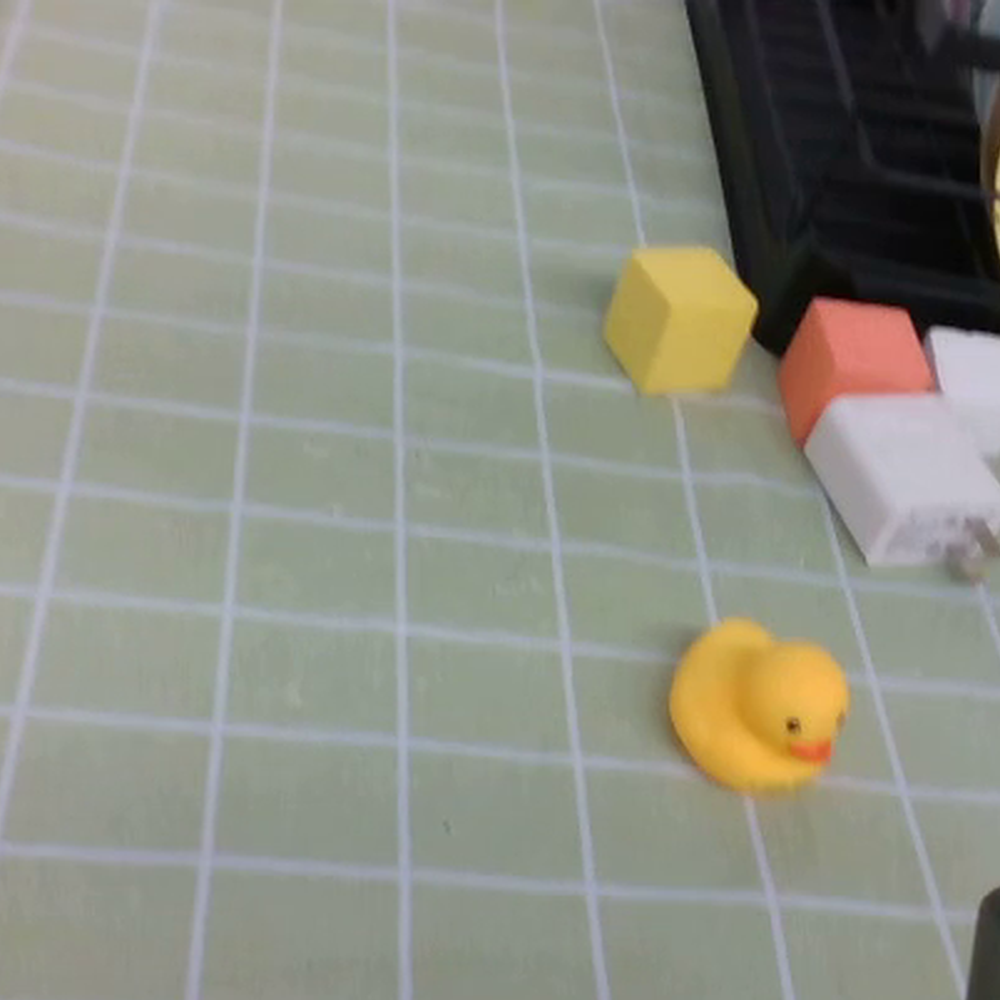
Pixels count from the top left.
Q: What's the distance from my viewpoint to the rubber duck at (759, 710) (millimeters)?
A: 387mm
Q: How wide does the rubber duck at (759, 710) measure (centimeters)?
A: 4.8cm
